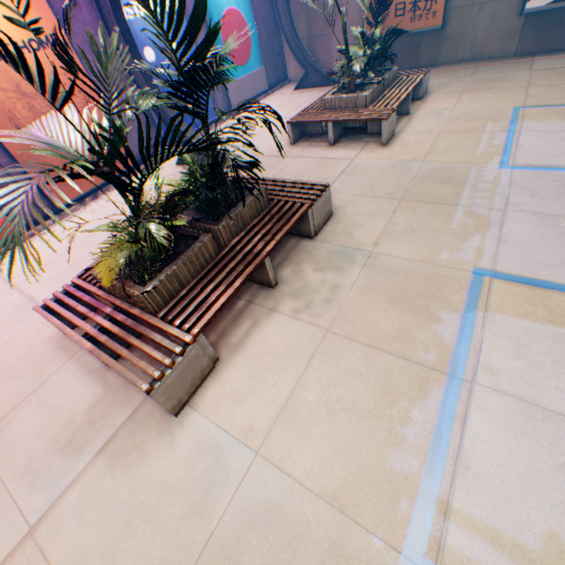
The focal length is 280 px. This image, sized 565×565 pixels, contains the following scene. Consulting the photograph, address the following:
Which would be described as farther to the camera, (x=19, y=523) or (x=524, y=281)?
(x=524, y=281)

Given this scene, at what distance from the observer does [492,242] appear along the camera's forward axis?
3.84 m

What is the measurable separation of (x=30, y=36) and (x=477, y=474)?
10.6 m

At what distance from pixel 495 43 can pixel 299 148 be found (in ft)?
27.2

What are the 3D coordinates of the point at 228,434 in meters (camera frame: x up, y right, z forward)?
(-1.49, -0.53, 2.77)

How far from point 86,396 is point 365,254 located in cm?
410

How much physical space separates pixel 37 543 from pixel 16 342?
122 inches

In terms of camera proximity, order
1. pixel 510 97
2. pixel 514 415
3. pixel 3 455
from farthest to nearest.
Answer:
pixel 510 97 → pixel 3 455 → pixel 514 415

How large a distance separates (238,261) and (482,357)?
2884 millimetres

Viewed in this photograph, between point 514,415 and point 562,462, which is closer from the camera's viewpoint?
point 562,462

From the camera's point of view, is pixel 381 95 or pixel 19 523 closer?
pixel 19 523

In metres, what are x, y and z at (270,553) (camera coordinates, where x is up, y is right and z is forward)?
(-2.02, -0.09, 2.11)

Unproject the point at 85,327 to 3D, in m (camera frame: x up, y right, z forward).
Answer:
(-0.53, -2.35, 3.37)

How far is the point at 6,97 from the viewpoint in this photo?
609cm

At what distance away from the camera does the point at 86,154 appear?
2.93 metres

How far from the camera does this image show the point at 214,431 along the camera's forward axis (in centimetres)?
282

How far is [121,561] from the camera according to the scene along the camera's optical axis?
2.25 m

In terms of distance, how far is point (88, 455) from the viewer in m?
2.91

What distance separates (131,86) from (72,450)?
9.34 meters

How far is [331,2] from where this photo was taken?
6.51 m

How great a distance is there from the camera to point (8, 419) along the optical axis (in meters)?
3.41

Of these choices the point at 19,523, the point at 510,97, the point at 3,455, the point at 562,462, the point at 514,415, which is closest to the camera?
the point at 562,462

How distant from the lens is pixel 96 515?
8.25 feet
